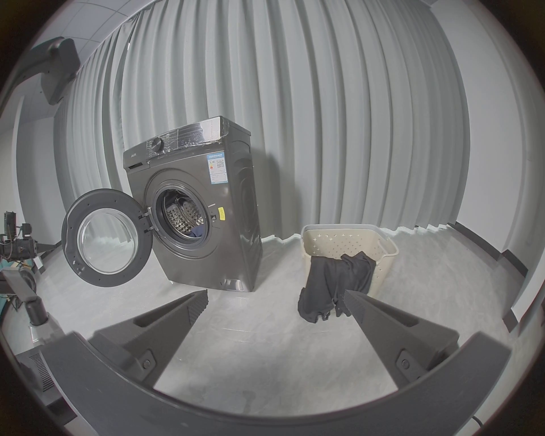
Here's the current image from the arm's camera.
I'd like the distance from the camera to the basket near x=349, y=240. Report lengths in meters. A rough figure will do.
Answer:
Maybe 0.69 m.
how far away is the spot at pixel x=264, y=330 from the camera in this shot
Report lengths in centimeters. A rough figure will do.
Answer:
Roughly 56 cm from the viewpoint.
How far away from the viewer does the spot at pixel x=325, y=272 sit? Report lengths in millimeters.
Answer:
The camera is 458 mm from the spot at pixel x=325, y=272.
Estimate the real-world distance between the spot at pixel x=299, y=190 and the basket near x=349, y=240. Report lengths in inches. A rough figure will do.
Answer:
About 22 in, straight-line.
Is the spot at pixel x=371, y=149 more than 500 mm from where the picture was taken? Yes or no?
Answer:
Yes.
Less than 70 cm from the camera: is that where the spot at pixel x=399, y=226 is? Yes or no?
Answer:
No.
